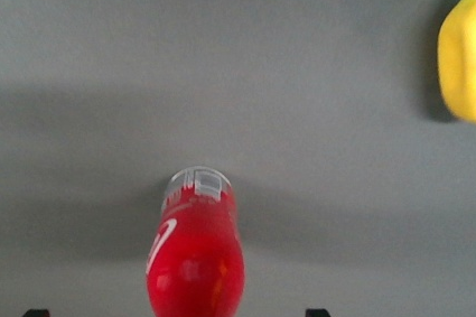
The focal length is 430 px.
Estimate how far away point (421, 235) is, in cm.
33.3
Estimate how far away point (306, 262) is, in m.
0.340
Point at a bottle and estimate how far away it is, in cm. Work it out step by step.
Position in the image: (195, 281)
Edge pixels: (148, 295), (242, 295)
Apparent span = 242 − 148 = 94 px
True span ≈ 4.4 cm
Distance = focal length × true span / apparent span = 430 × 4.4 / 94 = 20.1 cm
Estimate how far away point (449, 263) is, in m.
0.340
